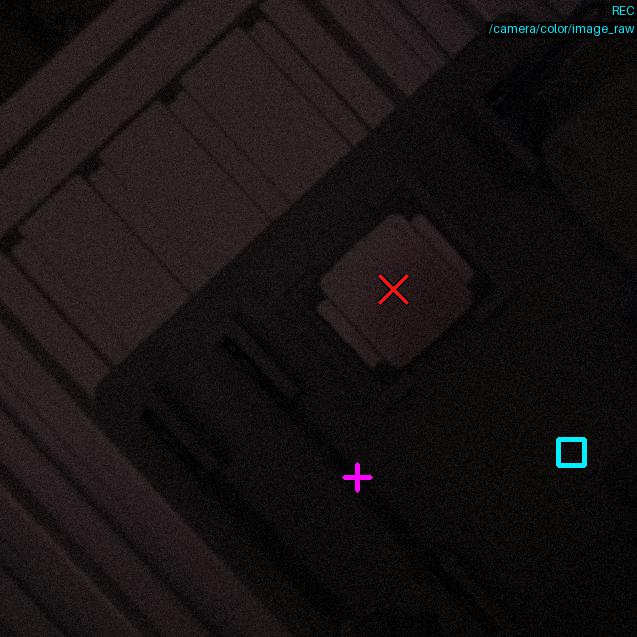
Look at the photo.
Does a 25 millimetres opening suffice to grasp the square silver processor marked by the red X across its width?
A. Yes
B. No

B

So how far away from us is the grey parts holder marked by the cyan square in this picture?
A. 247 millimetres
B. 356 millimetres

B

